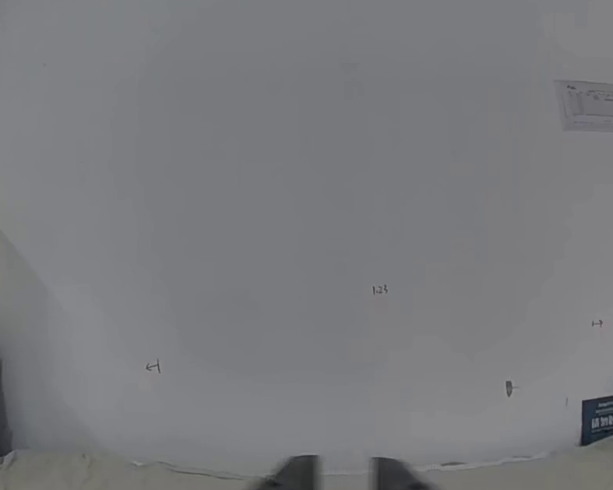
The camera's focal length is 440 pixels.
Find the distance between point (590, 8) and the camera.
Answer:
about 111.4cm
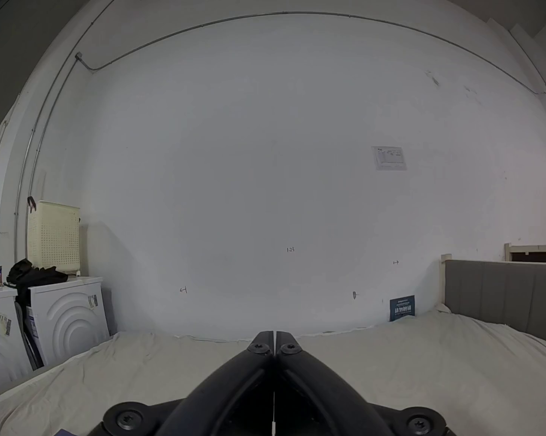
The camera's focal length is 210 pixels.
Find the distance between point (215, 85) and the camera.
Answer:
about 131.3cm
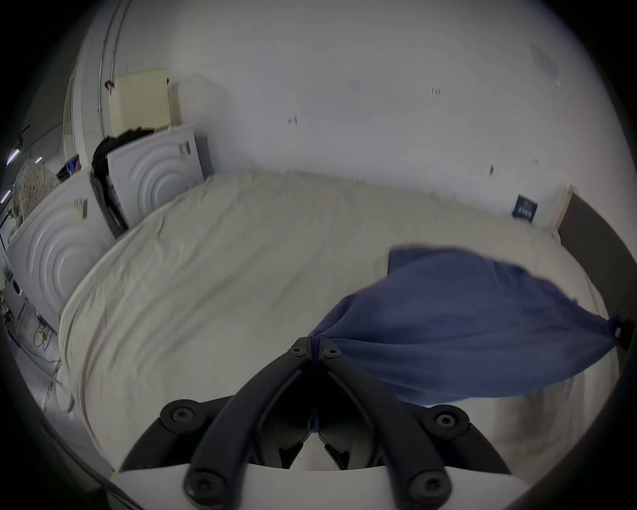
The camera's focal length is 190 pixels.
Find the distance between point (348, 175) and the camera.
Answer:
about 85.4cm
